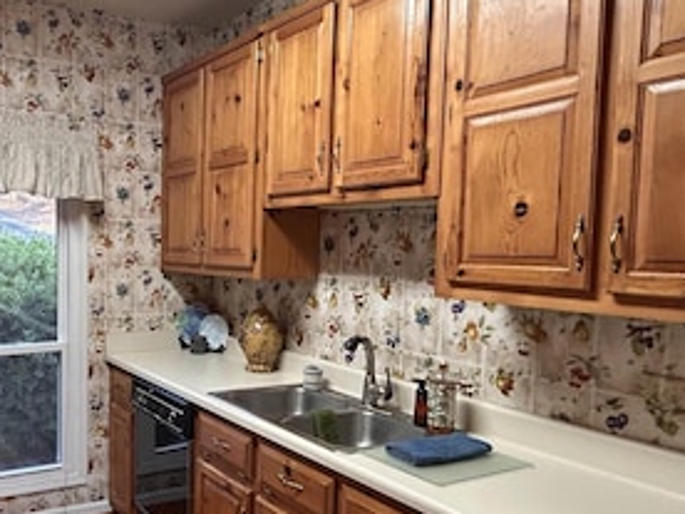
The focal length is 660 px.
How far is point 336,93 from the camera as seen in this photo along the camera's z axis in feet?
7.75

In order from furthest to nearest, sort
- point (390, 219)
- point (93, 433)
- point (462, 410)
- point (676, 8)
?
point (93, 433)
point (390, 219)
point (462, 410)
point (676, 8)

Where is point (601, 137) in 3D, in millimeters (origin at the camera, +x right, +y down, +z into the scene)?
(537, -253, 1651)

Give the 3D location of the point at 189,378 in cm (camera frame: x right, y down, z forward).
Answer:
(-66, 53, 275)

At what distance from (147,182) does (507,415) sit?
6.99 ft

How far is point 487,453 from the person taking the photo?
1978 millimetres

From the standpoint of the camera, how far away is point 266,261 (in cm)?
276

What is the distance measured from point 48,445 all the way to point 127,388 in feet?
1.93

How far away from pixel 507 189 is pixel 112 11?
234 cm

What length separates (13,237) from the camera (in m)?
3.00

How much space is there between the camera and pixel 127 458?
3.05m

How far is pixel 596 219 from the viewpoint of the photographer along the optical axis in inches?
65.4

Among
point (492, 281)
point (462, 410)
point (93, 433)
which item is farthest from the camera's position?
point (93, 433)

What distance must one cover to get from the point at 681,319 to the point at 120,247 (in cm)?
255

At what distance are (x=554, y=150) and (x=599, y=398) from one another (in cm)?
72

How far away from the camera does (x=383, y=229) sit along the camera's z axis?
2699mm

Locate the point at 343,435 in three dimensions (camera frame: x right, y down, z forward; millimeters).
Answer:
(-15, 671, 2508)

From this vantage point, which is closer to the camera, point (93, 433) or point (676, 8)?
point (676, 8)

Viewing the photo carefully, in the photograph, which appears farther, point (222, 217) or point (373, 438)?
point (222, 217)

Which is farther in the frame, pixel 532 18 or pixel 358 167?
pixel 358 167

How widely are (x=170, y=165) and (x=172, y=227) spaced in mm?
315

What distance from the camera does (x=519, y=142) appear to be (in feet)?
5.92

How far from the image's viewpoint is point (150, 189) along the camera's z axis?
11.1 feet
